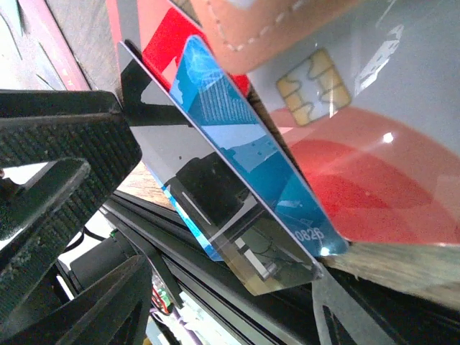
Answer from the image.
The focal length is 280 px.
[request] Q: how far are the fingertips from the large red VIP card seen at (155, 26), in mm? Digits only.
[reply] 77
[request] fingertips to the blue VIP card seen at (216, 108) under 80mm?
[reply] yes
